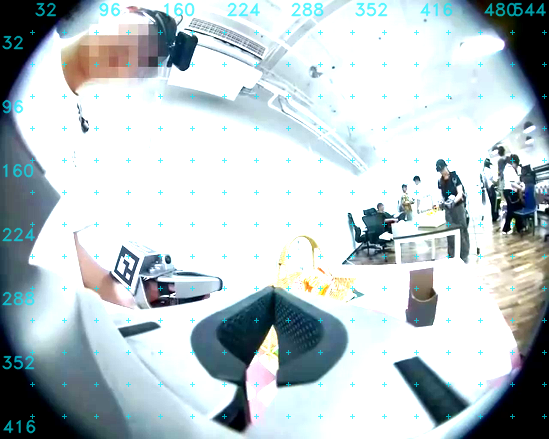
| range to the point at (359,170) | 4.3 m |
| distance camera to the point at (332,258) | 2.2 m |
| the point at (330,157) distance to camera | 3.1 m |
